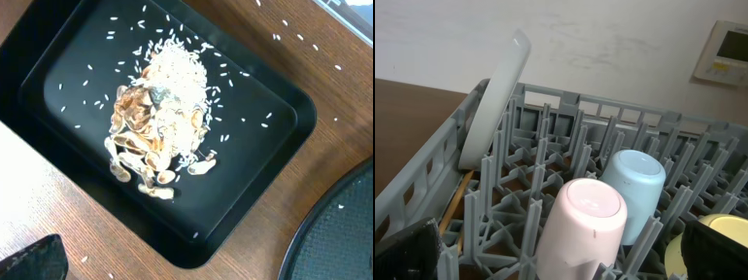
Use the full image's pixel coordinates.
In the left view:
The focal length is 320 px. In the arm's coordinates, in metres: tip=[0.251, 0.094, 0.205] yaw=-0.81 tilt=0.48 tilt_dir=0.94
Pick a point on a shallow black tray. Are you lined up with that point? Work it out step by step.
Shallow black tray: pixel (27, 89)
Where the gripper would land: (240, 176)
Offset right in the picture ~ -0.223 m
Offset up in the picture ~ 0.086 m
Picture right, in the arm's axes = (cos(yaw), sin(yaw)) = (cos(-0.81), sin(-0.81)) = (0.689, -0.724)
Picture up, in the arm's axes = (-sin(yaw), cos(yaw)) = (0.724, 0.689)
Move = offset right * picture right + offset up * picture up = -0.223 * (0.689, -0.724) + 0.086 * (0.724, 0.689) = (-0.091, 0.221) m
Goal = tip + move = (0.251, 0.094) + (-0.091, 0.221) = (0.160, 0.315) m
Length of the move = sqrt((-0.091)**2 + 0.221**2) = 0.239 m
Lined up (within 0.02 m)? 0.239 >= 0.02, so no
